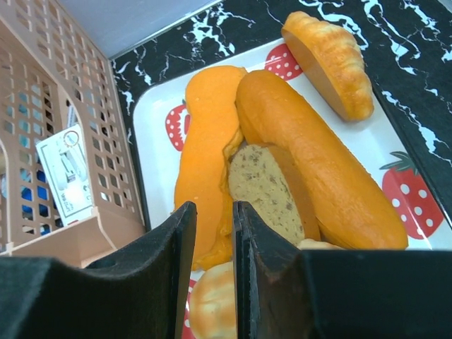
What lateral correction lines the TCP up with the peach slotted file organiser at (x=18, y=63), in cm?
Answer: left 23.8
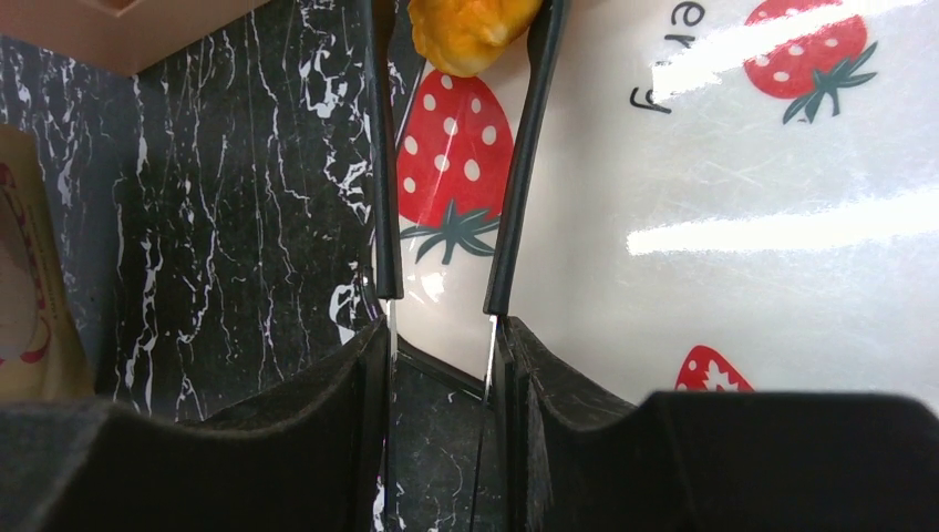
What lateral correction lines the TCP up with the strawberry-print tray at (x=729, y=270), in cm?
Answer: right 9.5
